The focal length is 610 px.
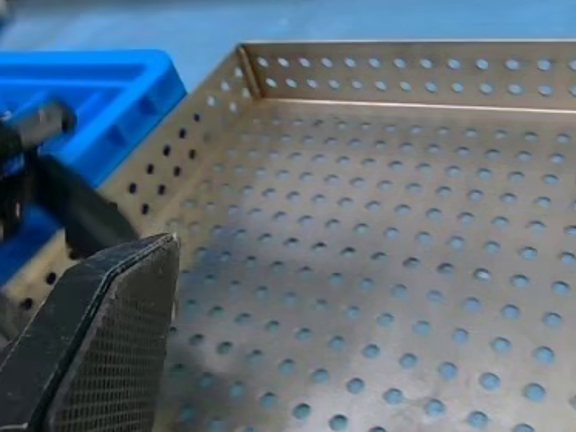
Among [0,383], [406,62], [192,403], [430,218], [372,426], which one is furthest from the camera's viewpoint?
[406,62]

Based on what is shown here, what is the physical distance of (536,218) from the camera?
0.790 feet

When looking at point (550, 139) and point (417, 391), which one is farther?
point (550, 139)

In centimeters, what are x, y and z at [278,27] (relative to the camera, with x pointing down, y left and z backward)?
(-13.6, 0.7, -43.4)

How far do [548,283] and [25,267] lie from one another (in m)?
0.206

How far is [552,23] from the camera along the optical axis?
0.334 metres

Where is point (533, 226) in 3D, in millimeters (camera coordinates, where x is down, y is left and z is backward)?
(4, -99, -240)

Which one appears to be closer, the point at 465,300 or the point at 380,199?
the point at 465,300

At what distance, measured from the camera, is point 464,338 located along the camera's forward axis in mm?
214

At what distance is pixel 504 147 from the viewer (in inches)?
10.91

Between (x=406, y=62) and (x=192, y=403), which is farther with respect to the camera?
(x=406, y=62)

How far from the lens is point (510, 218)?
245 millimetres

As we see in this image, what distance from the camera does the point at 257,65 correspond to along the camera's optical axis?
0.356 meters

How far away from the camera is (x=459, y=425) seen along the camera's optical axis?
19.1 centimetres

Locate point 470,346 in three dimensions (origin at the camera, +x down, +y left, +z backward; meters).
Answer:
(0.046, -0.064, -0.210)

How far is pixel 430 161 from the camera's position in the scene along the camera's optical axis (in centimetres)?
28.6

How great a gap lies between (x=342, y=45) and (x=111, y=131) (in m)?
0.127

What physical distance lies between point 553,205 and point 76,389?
222mm

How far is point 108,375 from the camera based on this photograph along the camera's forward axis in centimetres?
7.2

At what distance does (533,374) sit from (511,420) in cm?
1.8

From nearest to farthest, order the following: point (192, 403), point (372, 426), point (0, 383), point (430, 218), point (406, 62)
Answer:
point (0, 383) < point (372, 426) < point (192, 403) < point (430, 218) < point (406, 62)

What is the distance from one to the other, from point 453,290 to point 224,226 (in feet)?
0.384

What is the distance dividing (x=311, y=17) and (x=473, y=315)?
279mm
